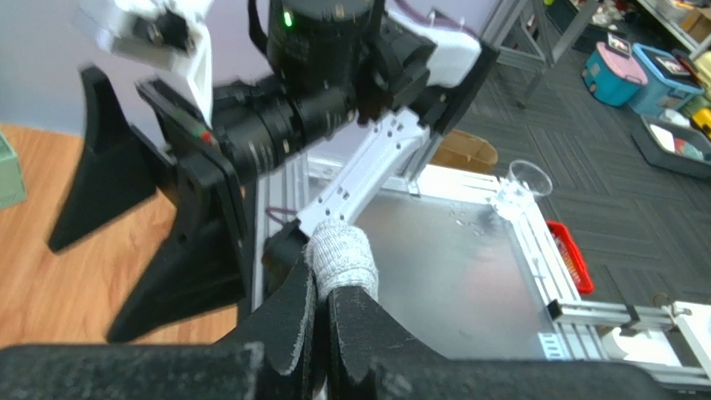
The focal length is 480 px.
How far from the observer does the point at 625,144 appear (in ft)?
10.609

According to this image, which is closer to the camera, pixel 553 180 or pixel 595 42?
pixel 553 180

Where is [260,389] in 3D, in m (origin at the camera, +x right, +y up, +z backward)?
(-0.008, -0.015, -0.038)

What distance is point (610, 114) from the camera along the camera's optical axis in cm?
348.2

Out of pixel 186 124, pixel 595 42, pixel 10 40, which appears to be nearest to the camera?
pixel 186 124

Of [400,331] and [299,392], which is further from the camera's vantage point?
[400,331]

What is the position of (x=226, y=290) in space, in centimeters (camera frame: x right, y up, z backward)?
(-7.6, -5.3, -27.9)

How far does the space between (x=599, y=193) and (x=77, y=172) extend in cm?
286.8

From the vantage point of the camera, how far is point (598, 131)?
127.67 inches

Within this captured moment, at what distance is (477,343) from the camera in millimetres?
755

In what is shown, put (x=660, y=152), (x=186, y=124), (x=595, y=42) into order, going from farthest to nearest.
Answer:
(x=595, y=42) > (x=660, y=152) > (x=186, y=124)

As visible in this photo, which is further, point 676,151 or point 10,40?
point 676,151

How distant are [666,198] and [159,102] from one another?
10.821ft

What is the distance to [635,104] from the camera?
3.566 metres

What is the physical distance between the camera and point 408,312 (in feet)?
2.458

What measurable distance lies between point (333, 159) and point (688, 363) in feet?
2.379

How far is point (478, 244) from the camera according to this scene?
906mm

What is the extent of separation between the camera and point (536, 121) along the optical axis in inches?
120.68

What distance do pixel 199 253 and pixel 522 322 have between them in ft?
2.269

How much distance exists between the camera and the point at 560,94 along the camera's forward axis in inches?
135.13

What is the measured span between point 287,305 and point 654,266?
110.03 inches

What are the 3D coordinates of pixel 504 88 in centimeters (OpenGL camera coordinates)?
(97.2, 73.3, -322.2)

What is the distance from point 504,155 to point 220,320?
230.4 centimetres
